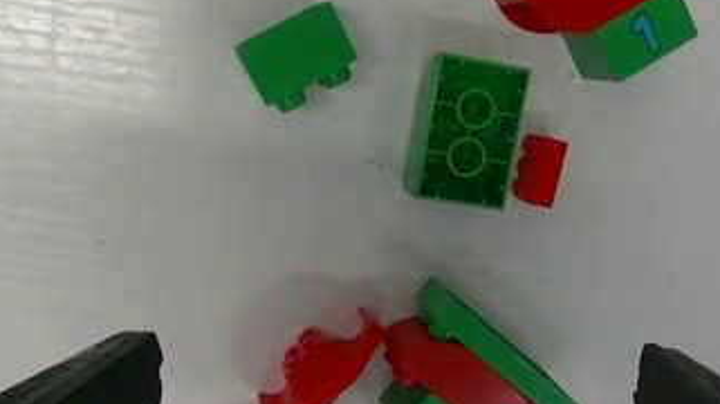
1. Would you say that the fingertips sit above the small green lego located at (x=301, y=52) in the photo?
No
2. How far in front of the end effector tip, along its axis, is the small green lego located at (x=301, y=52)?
~13.0 centimeters
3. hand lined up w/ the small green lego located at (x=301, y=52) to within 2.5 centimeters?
No
